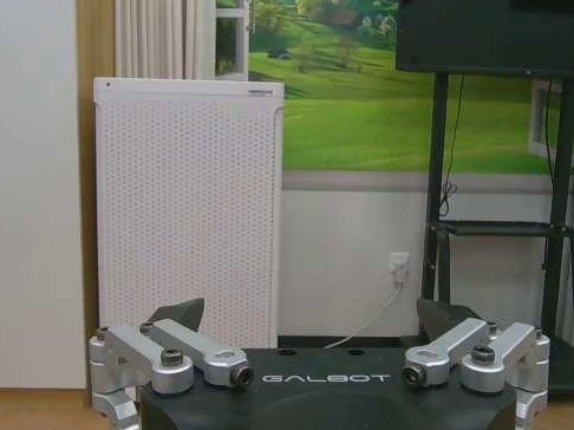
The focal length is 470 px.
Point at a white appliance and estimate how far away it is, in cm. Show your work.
Pixel: (189, 207)
Endpoints: (97, 211), (279, 214)
Apparent size = √((279 − 97)² + (214 − 211)²) = 182 px
True size ≈ 54.8 cm
Depth = focal length × true size / apparent size = 470 × 54.8 / 182 = 141.5 cm
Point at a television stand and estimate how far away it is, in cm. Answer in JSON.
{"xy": [554, 278], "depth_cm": 187.9}
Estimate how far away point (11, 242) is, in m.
1.44
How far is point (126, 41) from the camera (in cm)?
168.9
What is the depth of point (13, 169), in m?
1.41
